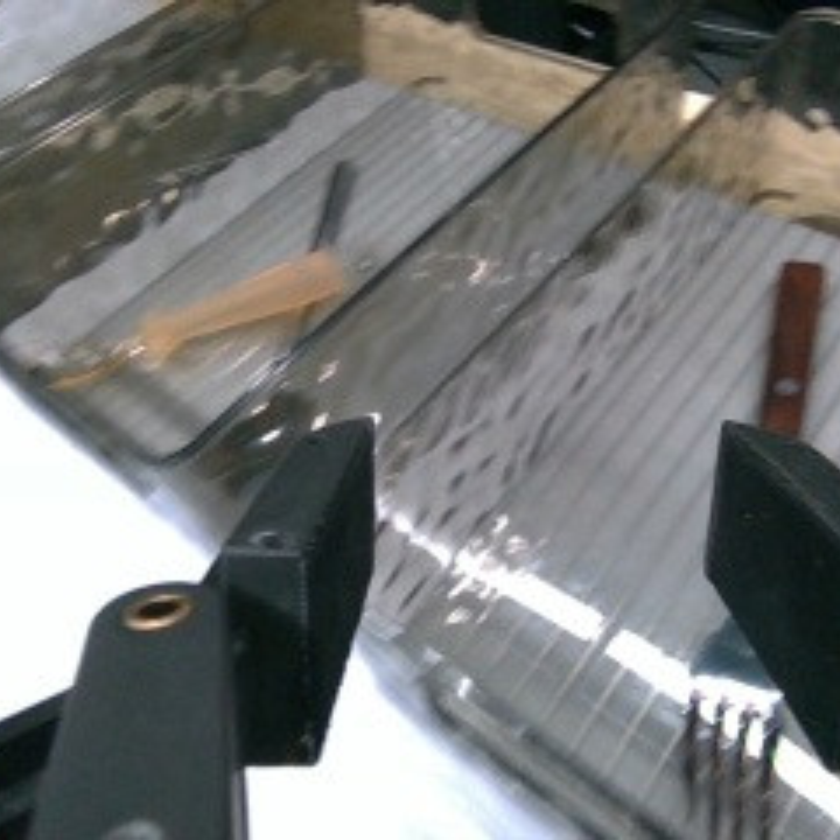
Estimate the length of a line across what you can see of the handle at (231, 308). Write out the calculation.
True size ≈ 8.0 cm
Edges: (142, 343), (341, 267)
Size in pixels = √((341 − 142)² + (343 − 267)²) = 213 px
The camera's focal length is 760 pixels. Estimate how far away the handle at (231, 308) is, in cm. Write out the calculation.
Depth = focal length × true size / size in pixels = 760 × 8.0 / 213 = 28.5 cm
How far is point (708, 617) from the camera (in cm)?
21.6
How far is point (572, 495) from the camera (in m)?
0.243
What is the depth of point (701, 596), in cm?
22.0
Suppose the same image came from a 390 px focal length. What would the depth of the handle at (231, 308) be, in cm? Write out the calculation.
Depth = focal length × true size / size in pixels = 390 × 8.0 / 213 = 14.6 cm
